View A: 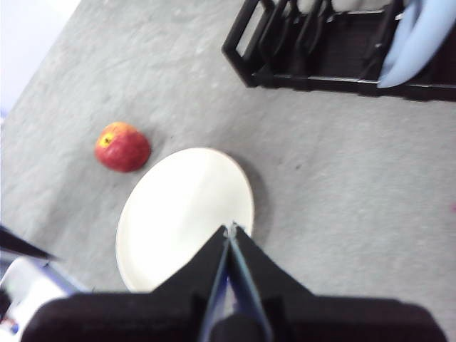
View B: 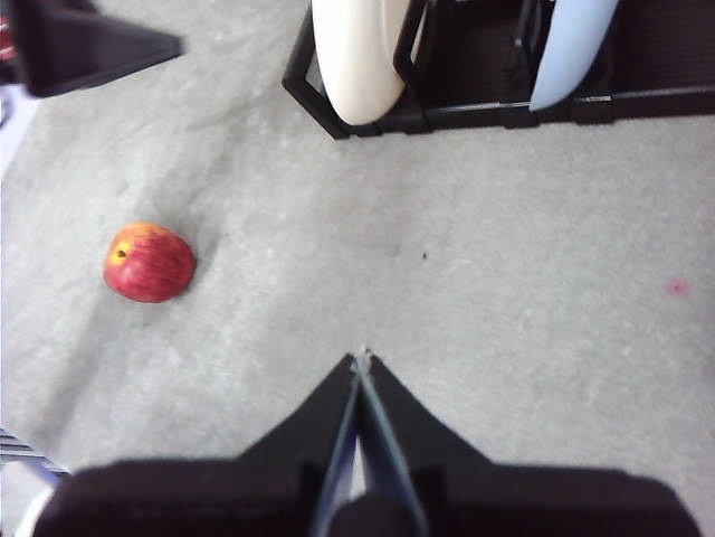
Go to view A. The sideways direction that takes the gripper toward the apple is left.
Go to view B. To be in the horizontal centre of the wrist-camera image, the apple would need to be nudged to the right.
